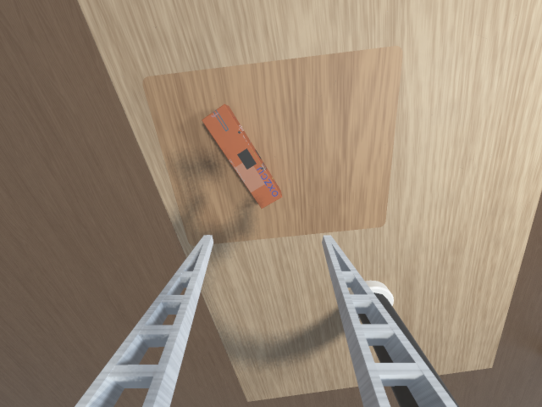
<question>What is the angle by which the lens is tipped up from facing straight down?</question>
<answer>21 deg</answer>
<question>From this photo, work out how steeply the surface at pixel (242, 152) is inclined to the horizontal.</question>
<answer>0 deg</answer>
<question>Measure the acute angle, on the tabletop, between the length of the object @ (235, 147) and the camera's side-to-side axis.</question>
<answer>59 deg</answer>
